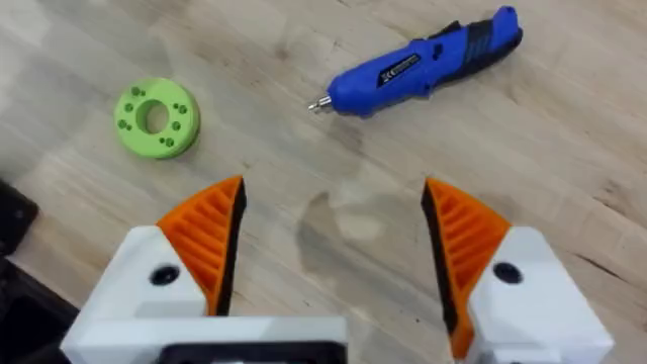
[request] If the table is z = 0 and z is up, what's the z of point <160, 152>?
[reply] 19 mm
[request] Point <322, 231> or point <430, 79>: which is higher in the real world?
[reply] Point <430, 79>
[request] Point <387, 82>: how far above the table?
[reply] 43 mm
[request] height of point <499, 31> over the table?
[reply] 37 mm
